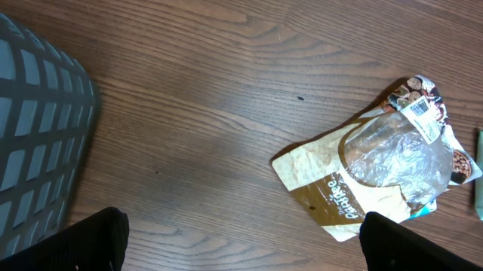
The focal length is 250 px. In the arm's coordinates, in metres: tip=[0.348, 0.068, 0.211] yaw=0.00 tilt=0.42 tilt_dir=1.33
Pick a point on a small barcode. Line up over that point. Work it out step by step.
Small barcode: at (419, 108)
Spot straight below the gripper: (224, 153)
Error right in the picture ≈ 0.228 m
Error up in the picture ≈ 0.058 m
Picture right, in the arm's axes = (cos(yaw), sin(yaw)) = (cos(0.00), sin(0.00)) = (1.000, 0.000)
Picture up, in the arm's axes = (-sin(yaw), cos(yaw)) = (0.000, 1.000)
Move = error right × picture right + error up × picture up = 0.228 × (1.000, 0.000) + 0.058 × (0.000, 1.000) = (0.228, 0.058) m
New position = tip + move = (0.348, 0.068) + (0.228, 0.058) = (0.576, 0.126) m
Distance to move = √(0.228² + 0.058²) = 0.235 m
Lined up before the move (within 0.02 m)? 0.235 ≥ 0.02, so no
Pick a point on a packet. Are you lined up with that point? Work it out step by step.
Packet: at (381, 165)
Spot straight below the gripper: (224, 153)
Error right in the picture ≈ 0.179 m
Error up in the picture ≈ -0.009 m
Picture right, in the arm's axes = (cos(yaw), sin(yaw)) = (cos(0.00), sin(0.00)) = (1.000, 0.000)
Picture up, in the arm's axes = (-sin(yaw), cos(yaw)) = (0.000, 1.000)
Move = error right × picture right + error up × picture up = 0.179 × (1.000, 0.000) + (-0.009) × (0.000, 1.000) = (0.179, -0.009) m
New position = tip + move = (0.348, 0.068) + (0.179, -0.009) = (0.527, 0.059) m
Distance to move = √(0.179² + (-0.009)²) = 0.179 m
Lined up (within 0.02 m)? 0.179 ≥ 0.02, so no
